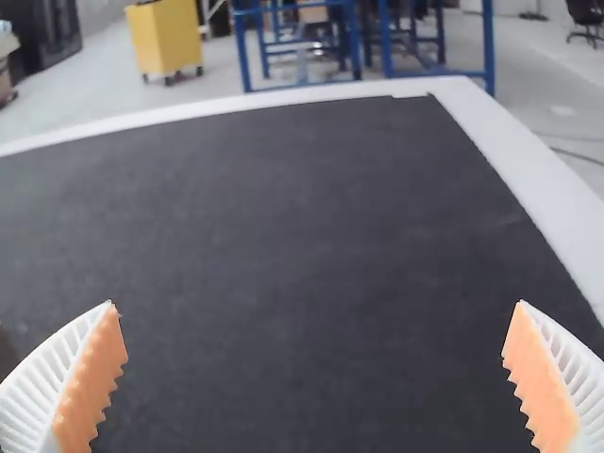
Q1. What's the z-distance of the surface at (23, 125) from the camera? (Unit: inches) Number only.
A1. 172.2

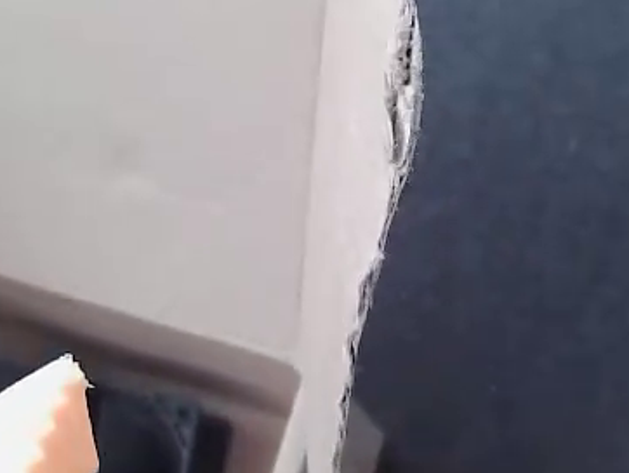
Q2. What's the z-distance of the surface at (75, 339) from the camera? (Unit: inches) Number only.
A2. 12.3

